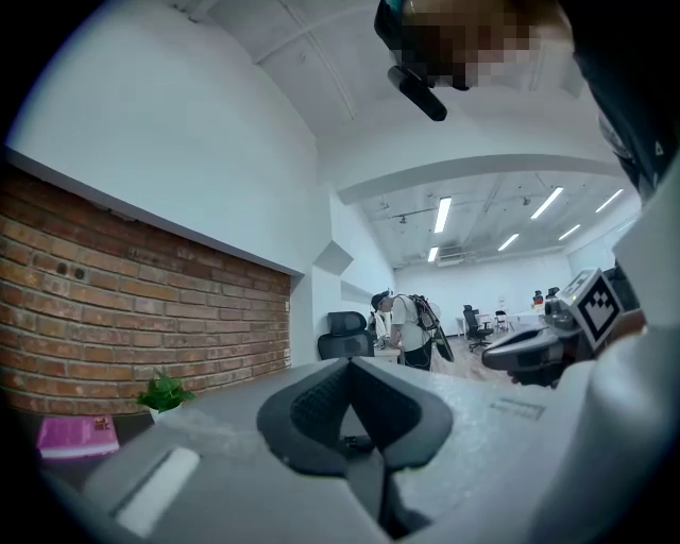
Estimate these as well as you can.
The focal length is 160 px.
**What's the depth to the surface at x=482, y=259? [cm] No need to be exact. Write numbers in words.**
Four hundred sixty-seven centimetres.

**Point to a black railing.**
No black railing visible.

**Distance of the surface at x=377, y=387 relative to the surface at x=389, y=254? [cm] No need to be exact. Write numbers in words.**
Five hundred twenty-six centimetres.

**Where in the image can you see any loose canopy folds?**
No loose canopy folds visible.

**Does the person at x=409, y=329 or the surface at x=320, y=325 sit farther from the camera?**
The person at x=409, y=329.

